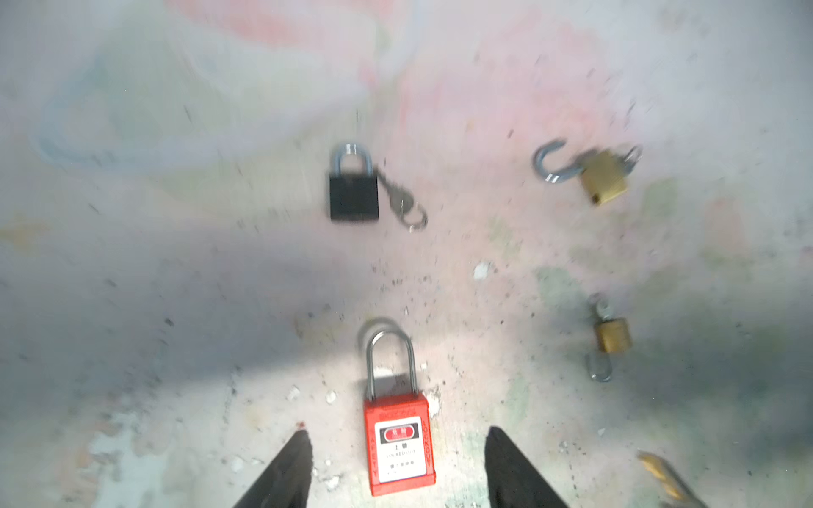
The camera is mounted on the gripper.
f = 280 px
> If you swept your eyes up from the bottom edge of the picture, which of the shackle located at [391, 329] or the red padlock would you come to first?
The red padlock.
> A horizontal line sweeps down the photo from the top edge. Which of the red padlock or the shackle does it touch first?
The shackle.
